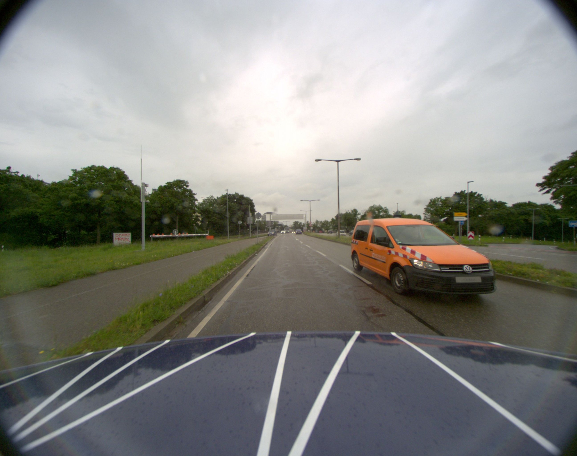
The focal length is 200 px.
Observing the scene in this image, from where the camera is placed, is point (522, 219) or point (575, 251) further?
point (522, 219)

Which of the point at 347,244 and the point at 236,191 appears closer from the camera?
the point at 347,244

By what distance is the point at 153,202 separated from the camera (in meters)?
34.6

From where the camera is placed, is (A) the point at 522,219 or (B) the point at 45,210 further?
(A) the point at 522,219

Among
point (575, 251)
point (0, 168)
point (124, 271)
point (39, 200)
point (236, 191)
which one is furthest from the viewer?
point (236, 191)

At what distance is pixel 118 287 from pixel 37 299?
1.43m

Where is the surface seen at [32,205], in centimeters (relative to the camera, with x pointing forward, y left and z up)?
(2996, 3801, 364)

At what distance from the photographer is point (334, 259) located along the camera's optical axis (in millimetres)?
10485

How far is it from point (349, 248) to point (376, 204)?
73401 mm

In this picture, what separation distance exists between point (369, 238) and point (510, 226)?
10427 centimetres

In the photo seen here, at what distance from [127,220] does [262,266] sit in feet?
144

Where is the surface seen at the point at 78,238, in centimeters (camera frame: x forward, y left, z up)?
(3738, 3905, -159)

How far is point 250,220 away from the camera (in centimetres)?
5017

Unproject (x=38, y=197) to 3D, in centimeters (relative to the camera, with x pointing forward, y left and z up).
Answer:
(3046, 3773, 486)

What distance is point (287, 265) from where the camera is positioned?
9.30 m

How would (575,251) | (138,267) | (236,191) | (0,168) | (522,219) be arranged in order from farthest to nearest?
(522,219)
(236,191)
(0,168)
(575,251)
(138,267)

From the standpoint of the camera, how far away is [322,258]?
37.3 ft

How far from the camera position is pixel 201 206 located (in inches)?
1893

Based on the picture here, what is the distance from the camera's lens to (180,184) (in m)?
36.2

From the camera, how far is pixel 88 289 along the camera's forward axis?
5.38m

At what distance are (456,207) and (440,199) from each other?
15.1ft

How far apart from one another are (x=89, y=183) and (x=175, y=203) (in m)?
12.4

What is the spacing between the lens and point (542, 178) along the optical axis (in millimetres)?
27104
